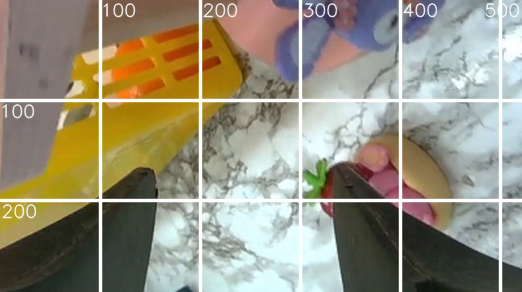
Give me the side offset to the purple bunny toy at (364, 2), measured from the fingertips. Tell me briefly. Something like 0.040m right.
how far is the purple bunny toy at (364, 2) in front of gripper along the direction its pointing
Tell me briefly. The purple bunny toy at (364, 2): 0.057m.
